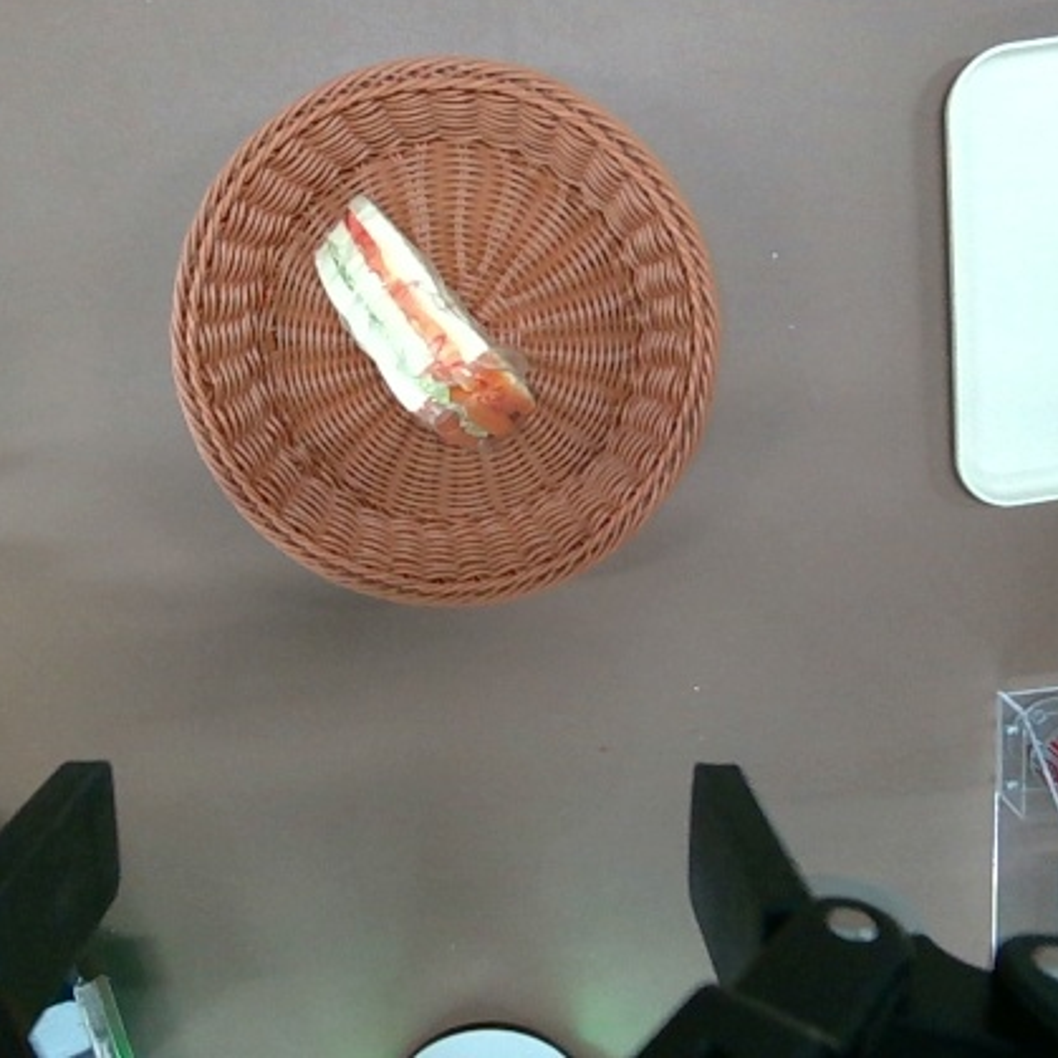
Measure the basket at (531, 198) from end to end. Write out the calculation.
Actual size ~ 28.8 cm
Edges: (444, 59), (444, 602)
Apparent size = 602 - 59 = 543 px
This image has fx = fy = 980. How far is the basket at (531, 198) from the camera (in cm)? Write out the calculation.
Distance = focal length * actual size / apparent size = 980 * 28.8 / 543 = 52.0 cm
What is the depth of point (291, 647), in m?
0.624
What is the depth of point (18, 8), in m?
0.535
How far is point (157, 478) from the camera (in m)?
0.598
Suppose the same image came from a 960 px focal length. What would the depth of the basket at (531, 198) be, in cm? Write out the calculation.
Distance = focal length * actual size / apparent size = 960 * 28.8 / 543 = 50.9 cm
